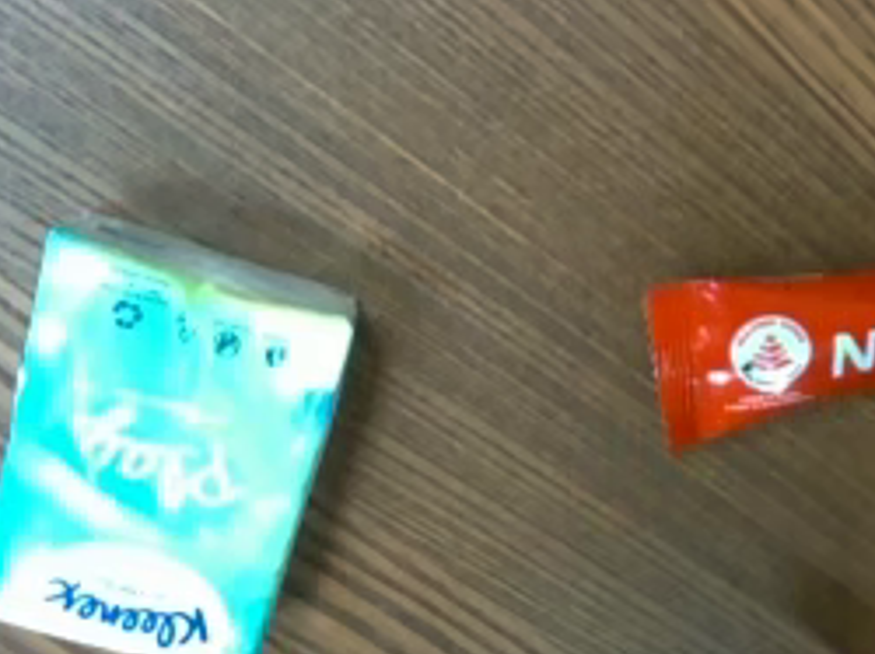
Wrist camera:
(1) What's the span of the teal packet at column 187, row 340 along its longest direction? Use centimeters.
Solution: 7.4 centimeters
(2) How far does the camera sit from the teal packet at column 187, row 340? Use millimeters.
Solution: 187 millimeters
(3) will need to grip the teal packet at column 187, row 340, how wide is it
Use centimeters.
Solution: 5.0 centimeters
